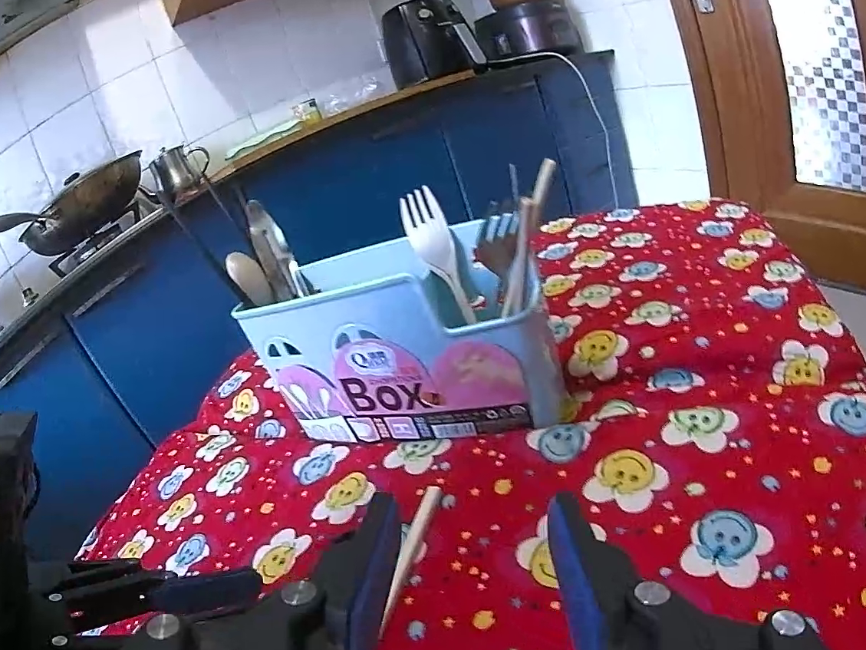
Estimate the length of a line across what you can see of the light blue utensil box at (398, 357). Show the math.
True size: about 12.7 cm
Opposite edges: (384, 242), (409, 440)
Apparent size = sqrt((409 - 384)^2 + (440 - 242)^2) = 200 px
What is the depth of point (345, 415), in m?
0.299
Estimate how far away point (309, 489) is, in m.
0.285
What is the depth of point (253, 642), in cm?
6.3
